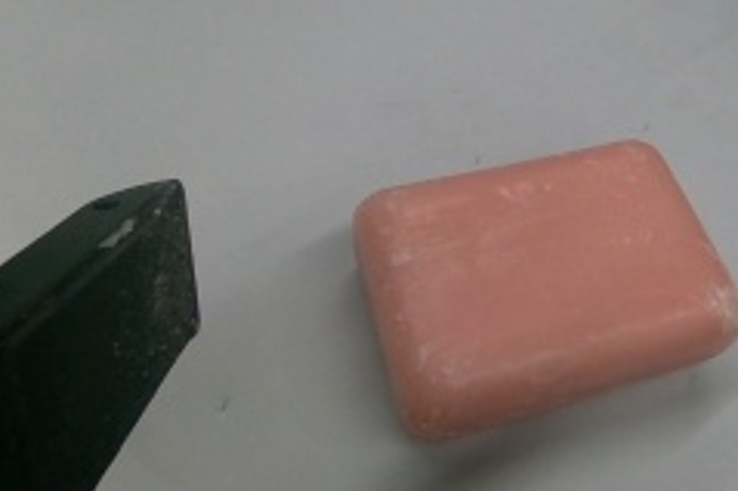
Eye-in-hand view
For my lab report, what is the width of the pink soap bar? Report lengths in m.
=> About 0.052 metres
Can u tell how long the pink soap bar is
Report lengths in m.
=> About 0.076 metres
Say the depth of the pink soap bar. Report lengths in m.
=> About 0.139 metres
